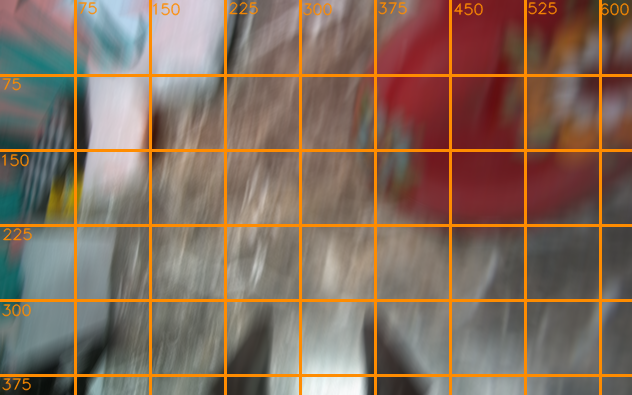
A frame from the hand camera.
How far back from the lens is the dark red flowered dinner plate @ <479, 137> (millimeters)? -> Roughly 153 millimeters
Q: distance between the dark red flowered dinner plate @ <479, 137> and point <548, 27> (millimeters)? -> Roughly 70 millimeters
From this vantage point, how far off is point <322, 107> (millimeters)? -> Roughly 213 millimeters
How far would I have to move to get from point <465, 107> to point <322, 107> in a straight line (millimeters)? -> Roughly 116 millimeters
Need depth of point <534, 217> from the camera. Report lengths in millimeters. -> Roughly 128 millimeters
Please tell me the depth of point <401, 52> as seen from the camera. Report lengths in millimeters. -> Roughly 173 millimeters
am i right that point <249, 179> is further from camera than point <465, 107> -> Yes
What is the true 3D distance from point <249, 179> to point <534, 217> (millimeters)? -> Roughly 233 millimeters
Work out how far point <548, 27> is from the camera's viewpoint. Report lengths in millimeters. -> Roughly 138 millimeters
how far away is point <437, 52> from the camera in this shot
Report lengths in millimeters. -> Roughly 167 millimeters
